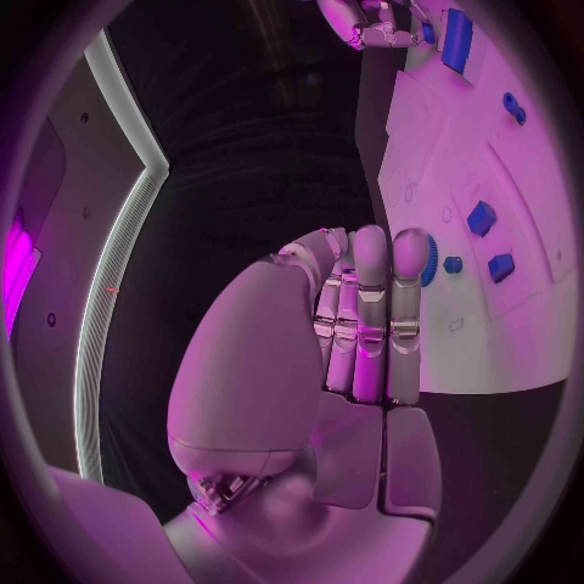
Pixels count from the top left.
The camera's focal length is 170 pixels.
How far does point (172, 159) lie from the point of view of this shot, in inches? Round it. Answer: 40
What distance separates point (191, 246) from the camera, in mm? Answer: 820
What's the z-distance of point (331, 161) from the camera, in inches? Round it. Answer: 33
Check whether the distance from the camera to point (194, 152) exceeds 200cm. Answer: no
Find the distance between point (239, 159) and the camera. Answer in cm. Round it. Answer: 93
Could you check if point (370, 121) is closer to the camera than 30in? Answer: yes
